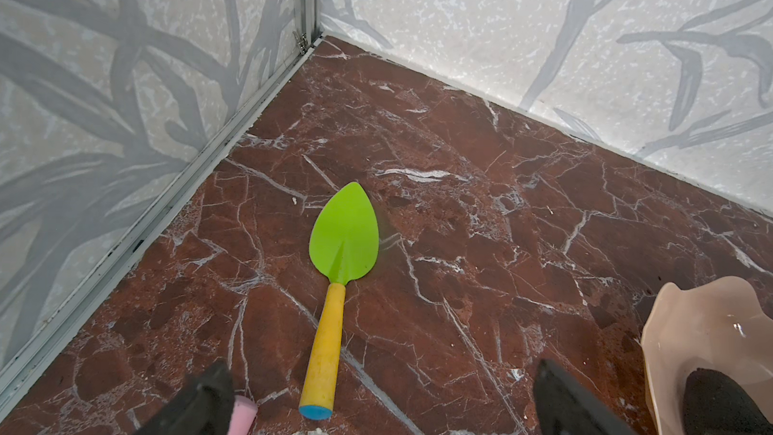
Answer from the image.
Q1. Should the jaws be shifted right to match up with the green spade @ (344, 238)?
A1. no

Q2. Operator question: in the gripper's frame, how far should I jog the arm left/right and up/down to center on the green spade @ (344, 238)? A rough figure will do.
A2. left: 4 centimeters, down: 10 centimeters

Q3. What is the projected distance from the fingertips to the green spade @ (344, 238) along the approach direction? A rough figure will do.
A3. 22 centimeters

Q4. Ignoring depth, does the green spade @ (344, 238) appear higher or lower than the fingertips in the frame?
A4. higher

